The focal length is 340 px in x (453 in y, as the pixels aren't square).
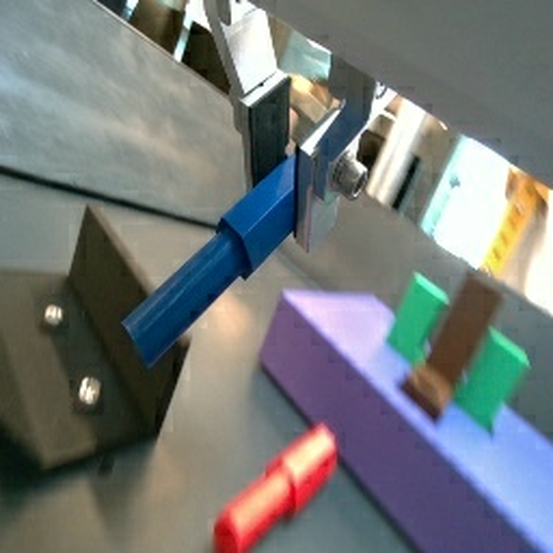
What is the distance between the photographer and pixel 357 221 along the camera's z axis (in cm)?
57.8

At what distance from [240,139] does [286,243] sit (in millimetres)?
170

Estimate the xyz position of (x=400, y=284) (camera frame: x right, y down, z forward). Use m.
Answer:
(0.203, 0.009, 0.525)

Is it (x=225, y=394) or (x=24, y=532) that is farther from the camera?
(x=225, y=394)

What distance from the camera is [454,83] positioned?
2.33 inches

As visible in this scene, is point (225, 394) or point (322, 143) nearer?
point (322, 143)

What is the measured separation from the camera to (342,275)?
0.57 metres

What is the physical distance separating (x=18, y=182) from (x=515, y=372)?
0.46m

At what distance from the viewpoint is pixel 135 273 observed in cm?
19.0

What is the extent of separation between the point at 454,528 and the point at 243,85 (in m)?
0.22

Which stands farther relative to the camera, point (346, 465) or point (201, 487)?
point (346, 465)

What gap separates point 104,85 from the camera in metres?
0.41

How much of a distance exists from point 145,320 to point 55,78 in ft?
1.19

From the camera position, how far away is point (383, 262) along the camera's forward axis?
0.54 metres

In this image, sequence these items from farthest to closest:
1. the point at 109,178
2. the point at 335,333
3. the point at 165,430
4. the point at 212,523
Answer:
the point at 109,178
the point at 335,333
the point at 165,430
the point at 212,523

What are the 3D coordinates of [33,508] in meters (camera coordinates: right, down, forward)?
(-0.090, 0.066, 0.127)

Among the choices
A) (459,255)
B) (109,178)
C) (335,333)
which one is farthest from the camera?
(459,255)

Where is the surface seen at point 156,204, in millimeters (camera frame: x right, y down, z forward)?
(-149, -71, 442)

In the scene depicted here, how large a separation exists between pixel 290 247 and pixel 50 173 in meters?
0.39

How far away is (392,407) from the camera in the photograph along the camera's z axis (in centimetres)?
22.5

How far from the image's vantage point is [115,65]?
1.426 ft

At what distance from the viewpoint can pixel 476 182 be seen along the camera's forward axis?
3.23 meters

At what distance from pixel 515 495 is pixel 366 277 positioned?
356mm
